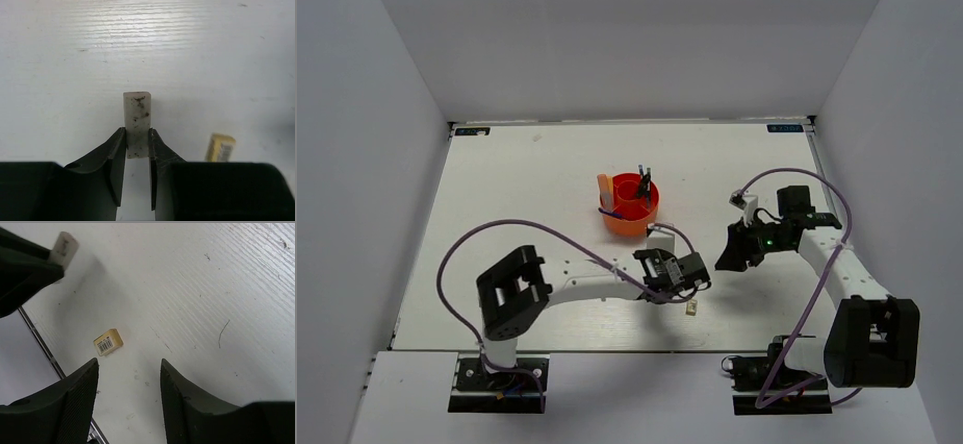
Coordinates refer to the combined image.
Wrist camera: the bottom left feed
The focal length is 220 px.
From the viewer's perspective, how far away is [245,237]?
19.7cm

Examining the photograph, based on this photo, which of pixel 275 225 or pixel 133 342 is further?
pixel 133 342

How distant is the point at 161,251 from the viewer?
0.233 metres

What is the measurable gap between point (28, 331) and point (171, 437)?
328 mm

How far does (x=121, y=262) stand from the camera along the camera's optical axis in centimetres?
25.7

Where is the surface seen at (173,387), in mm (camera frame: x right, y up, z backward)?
(11, -23, -95)

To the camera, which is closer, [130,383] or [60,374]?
[130,383]

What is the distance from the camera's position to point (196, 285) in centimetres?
22.0

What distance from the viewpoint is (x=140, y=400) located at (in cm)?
26.2

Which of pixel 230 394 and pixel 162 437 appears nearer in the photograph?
pixel 230 394

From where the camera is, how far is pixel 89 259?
27.8cm

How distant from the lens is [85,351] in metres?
0.295

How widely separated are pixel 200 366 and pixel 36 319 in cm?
26.1

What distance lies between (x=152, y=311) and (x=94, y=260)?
104 millimetres

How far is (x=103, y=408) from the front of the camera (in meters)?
0.290

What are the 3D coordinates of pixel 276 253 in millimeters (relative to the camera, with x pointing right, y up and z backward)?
(108, 67, -187)

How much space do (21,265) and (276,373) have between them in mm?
236
